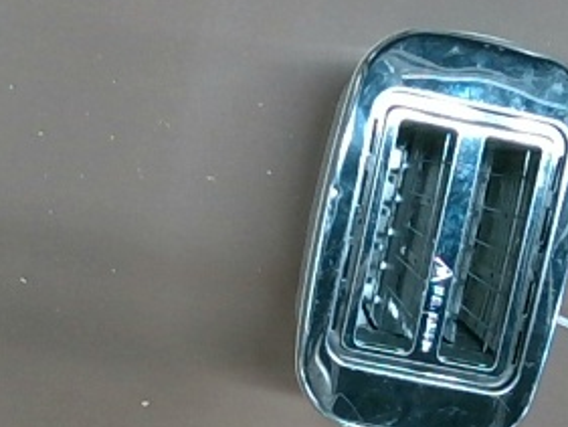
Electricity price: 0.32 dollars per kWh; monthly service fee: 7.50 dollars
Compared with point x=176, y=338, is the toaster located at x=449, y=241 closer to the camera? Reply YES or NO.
YES
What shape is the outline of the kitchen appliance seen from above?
Rounded rectangle
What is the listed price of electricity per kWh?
The listed electricity price is 0.32 dollars per kWh.
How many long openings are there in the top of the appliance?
Two
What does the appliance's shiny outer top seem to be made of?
Polished metal
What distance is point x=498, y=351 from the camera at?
18.6 inches
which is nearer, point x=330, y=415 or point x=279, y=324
point x=330, y=415
